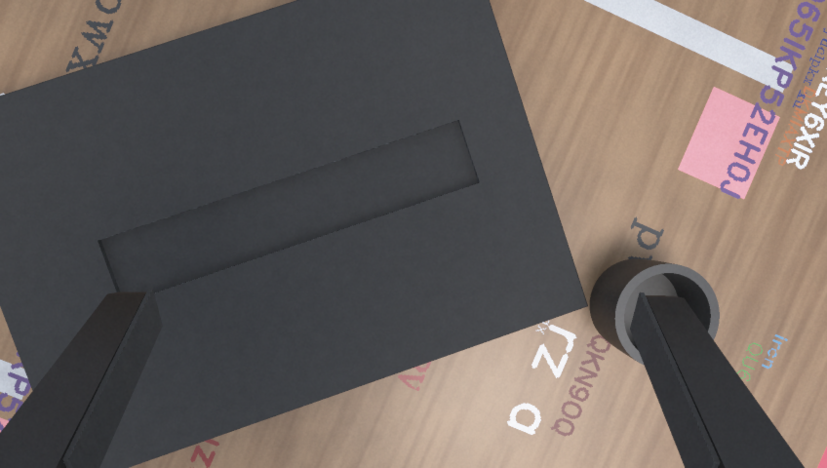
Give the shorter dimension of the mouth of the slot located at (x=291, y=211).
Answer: ~2.4 cm
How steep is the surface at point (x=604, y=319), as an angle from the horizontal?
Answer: ~89°
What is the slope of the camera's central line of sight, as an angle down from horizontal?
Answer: ~85°
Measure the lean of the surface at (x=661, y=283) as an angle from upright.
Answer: ~89°
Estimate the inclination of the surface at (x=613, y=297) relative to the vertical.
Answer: ~1°
